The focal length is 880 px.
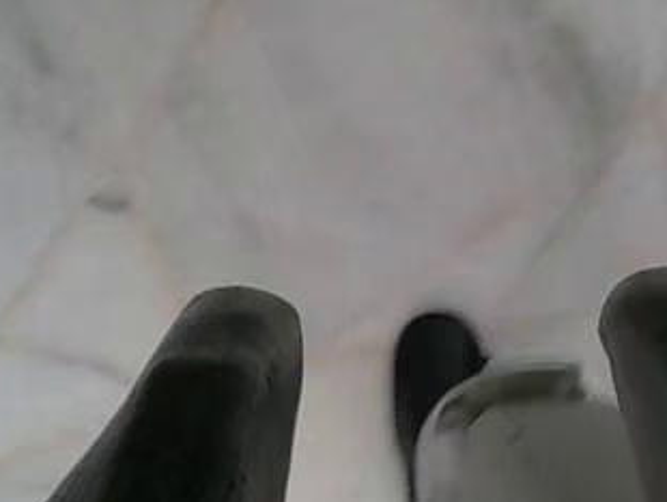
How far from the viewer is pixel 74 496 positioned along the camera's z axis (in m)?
0.065

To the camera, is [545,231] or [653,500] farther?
[545,231]

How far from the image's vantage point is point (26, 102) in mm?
669

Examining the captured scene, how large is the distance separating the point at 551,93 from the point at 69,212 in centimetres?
36.3

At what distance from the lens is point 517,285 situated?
622mm

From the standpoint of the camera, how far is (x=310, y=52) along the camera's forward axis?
0.644 m

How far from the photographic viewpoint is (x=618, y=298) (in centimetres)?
10.2

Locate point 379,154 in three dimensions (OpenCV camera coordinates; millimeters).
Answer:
(34, -70, 636)

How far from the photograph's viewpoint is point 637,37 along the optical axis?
619mm

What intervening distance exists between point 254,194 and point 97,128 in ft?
0.417

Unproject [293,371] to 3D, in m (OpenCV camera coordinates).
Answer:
(-0.004, 0.013, 0.092)

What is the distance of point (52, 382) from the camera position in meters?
0.660

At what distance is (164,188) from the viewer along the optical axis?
2.144 ft

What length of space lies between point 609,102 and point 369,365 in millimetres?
257

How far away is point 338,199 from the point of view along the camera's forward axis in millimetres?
638

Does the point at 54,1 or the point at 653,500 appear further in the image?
the point at 54,1

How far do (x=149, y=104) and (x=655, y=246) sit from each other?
382mm

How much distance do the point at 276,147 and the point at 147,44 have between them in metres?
0.123

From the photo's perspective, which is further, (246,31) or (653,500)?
(246,31)

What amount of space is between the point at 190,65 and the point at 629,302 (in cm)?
59.1

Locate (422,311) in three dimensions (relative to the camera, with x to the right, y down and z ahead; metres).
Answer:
(0.065, 0.044, 0.629)
